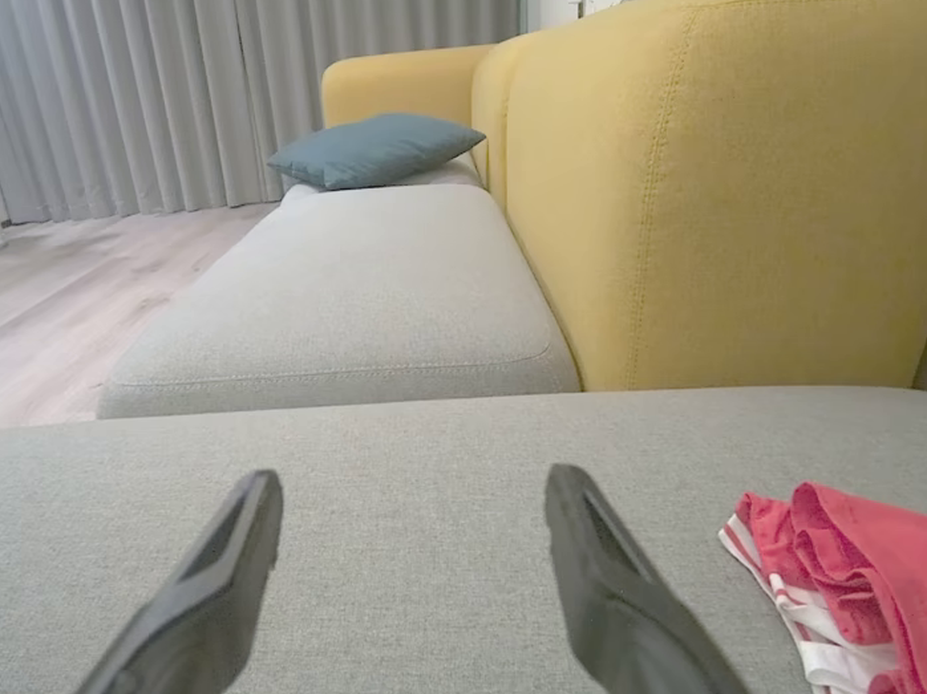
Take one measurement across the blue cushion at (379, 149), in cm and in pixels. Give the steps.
Real size ≈ 50.8 cm
Edge pixels: (288, 174), (466, 127)
Size in pixels = √((466 − 288)² + (174 − 127)²) = 184 px
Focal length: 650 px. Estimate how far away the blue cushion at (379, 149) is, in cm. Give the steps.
Depth = focal length × real size ÷ size in pixels = 650 × 50.8 ÷ 184 = 179.5 cm
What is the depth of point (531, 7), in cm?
285.0
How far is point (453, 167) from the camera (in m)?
1.927
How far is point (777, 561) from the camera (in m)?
0.305
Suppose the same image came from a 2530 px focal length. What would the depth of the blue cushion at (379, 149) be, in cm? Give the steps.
Depth = focal length × real size ÷ size in pixels = 2530 × 50.8 ÷ 184 = 698.5 cm
